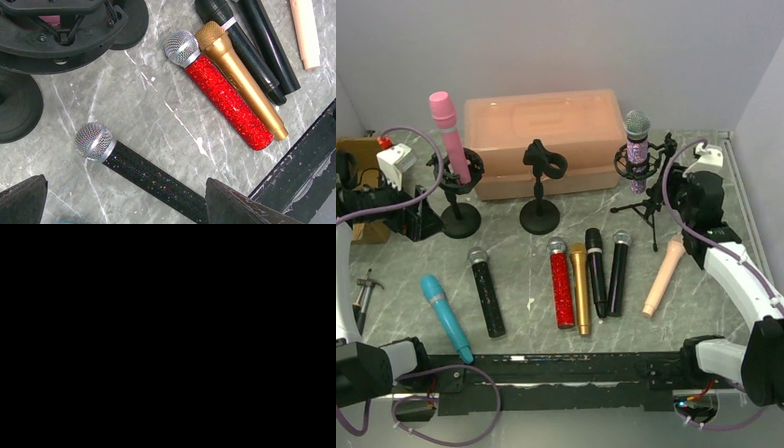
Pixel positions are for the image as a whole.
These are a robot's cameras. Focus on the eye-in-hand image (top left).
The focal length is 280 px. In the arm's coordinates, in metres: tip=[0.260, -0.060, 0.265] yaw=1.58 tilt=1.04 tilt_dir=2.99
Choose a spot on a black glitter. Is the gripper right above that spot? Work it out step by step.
Black glitter: pixel (141, 172)
Going straight down, the gripper lands at: (85, 186)
Offset right in the image ≈ 0.074 m
Offset up in the image ≈ 0.020 m
Image right, in the arm's axes = (cos(yaw), sin(yaw)) = (cos(1.58), sin(1.58)) = (-0.009, 1.000)
Image up, in the arm's axes = (-sin(yaw), cos(yaw)) = (-1.000, -0.009)
Move = offset right × image right + offset up × image up = 0.074 × (-0.009, 1.000) + 0.020 × (-1.000, -0.009) = (-0.021, 0.074) m
Goal = tip + move = (0.260, -0.060) + (-0.021, 0.074) = (0.239, 0.014) m
Length of the move = √((-0.021)² + 0.074²) = 0.077 m
Lined up (within 0.02 m)? 0.077 ≥ 0.02, so no
